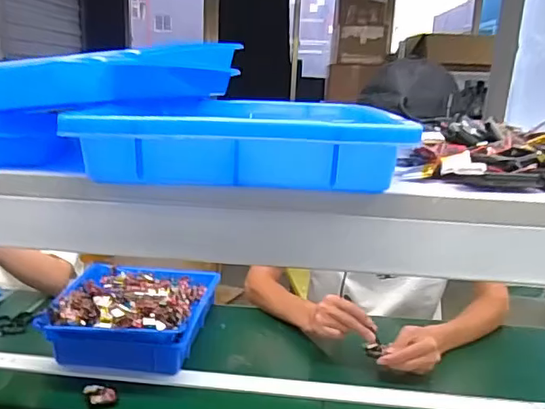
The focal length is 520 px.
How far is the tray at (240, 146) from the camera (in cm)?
44.4
